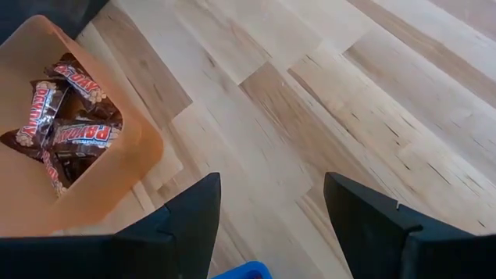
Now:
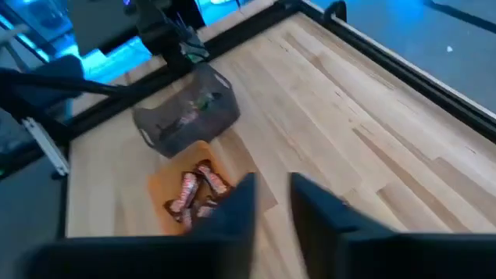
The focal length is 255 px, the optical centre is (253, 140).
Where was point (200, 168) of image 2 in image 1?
[58, 69]
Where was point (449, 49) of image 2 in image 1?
out of view
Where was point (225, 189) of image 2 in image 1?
[102, 95]
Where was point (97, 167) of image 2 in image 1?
out of view
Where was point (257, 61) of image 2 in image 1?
out of view
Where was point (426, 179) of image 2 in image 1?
[421, 18]
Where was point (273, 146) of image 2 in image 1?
[178, 17]
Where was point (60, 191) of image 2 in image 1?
out of view
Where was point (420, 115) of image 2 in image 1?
out of view
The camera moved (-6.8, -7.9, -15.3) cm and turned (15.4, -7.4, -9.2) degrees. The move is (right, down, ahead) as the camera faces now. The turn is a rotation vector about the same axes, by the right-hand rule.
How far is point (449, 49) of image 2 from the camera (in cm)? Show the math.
In image 1: out of view, so can't triangulate
Depth ≈ 158.5 cm
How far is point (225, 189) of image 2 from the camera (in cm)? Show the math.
In image 1: (102, 95)
Lens distortion: small
With the camera's turn undone = (102, 95) rotated by (-15.4, 7.4, 9.2) degrees = (149, 145)
Disparity in x = 149 − 225 = -76 px
Pixels from centre = 149 − 253 = -104 px
Depth = (focal length × move right − pixels from centre × move ahead) ÷ disparity = (255 × (-6.8) − (-104) × (-15.3)) ÷ (-76) = (-1734 − 1591.2) ÷ (-76) = -3325.2 ÷ (-76) = 43.8 cm
